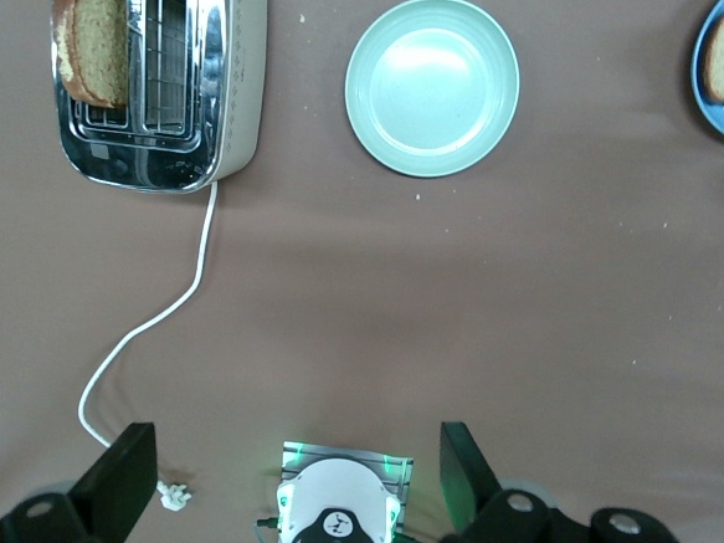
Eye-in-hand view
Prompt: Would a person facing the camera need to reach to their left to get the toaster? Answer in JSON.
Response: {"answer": "no"}

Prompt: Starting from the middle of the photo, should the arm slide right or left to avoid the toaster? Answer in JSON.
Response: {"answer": "right"}

